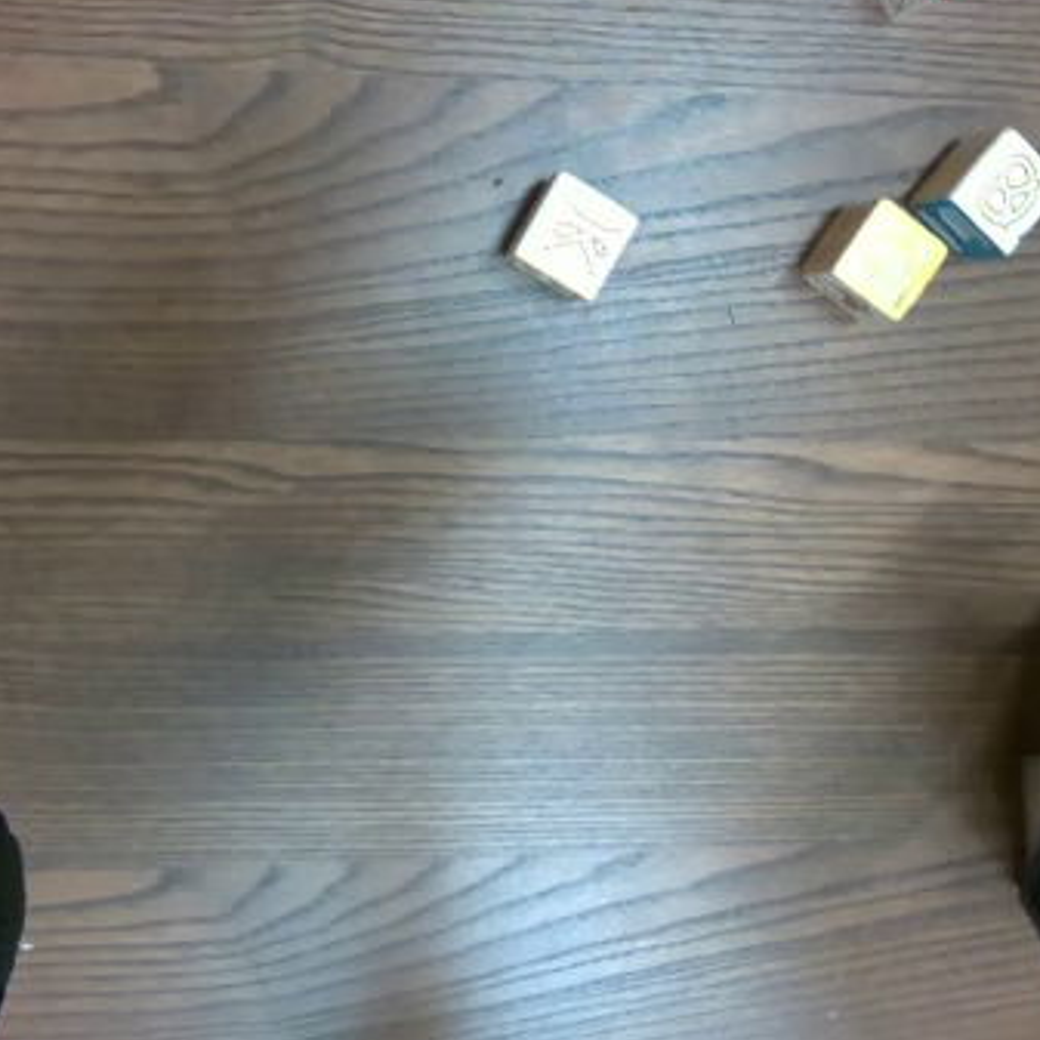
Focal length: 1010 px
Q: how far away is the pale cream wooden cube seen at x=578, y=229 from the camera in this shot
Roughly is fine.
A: It's 12 inches away.
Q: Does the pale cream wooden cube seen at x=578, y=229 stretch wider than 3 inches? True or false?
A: False
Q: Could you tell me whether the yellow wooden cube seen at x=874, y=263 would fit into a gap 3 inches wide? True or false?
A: True
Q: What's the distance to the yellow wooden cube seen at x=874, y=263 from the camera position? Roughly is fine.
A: The yellow wooden cube seen at x=874, y=263 sits about 13 inches away.
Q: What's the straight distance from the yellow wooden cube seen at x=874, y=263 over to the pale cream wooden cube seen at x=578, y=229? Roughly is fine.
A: 4 inches or so.
